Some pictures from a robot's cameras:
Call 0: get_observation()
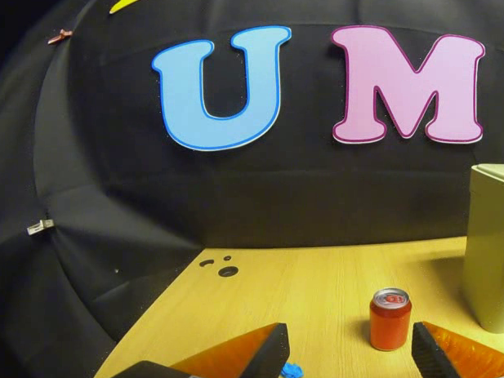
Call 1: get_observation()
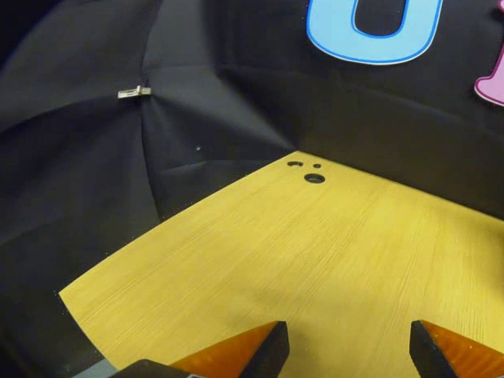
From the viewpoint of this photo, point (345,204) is 561 mm away.
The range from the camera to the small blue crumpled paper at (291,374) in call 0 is 286 mm.
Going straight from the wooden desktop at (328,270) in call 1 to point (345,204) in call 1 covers 231 mm.
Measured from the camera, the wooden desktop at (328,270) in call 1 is 381 mm away.
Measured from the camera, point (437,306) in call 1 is 282 mm away.
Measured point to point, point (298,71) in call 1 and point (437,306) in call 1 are 652 mm apart.
